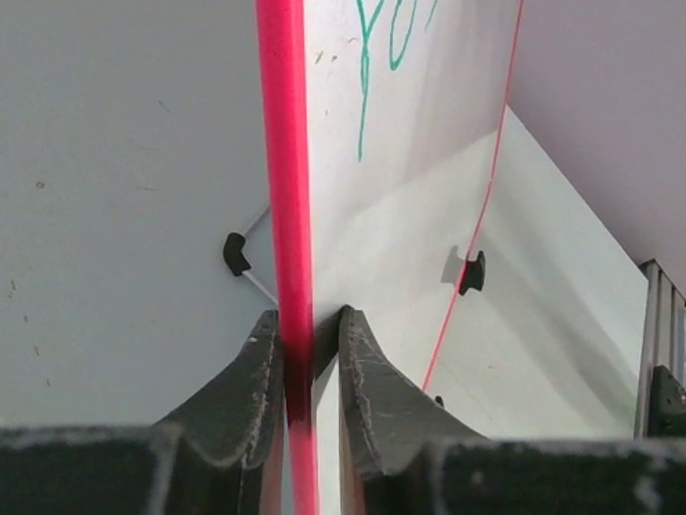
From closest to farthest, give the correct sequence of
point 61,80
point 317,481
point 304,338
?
point 304,338
point 317,481
point 61,80

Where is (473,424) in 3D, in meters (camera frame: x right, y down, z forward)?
(0.091, 0.117, 0.423)

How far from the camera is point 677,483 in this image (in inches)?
1.33

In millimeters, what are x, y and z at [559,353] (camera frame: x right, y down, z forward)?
(195, 87, 545)

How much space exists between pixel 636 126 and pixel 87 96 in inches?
26.12

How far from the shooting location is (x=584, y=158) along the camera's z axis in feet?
2.60

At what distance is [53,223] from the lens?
28.1cm

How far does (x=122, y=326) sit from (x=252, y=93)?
21.2 centimetres

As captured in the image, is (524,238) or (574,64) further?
(574,64)

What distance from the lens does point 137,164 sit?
329 mm

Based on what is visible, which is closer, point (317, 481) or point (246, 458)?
point (246, 458)

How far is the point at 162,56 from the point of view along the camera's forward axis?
1.251ft

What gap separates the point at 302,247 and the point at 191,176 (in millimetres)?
258

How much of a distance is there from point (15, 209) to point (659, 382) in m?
0.61

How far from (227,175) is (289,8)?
11.47 inches

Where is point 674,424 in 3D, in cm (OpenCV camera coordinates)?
(31.1, 15.7, 56.9)

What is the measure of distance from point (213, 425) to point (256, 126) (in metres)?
0.36

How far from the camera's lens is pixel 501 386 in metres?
0.46

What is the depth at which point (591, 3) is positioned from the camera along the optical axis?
0.70m

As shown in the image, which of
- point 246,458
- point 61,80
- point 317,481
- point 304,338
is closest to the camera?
point 246,458

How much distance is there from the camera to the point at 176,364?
29.1 centimetres

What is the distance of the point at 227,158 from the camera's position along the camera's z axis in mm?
378

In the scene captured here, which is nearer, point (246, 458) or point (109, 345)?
point (246, 458)
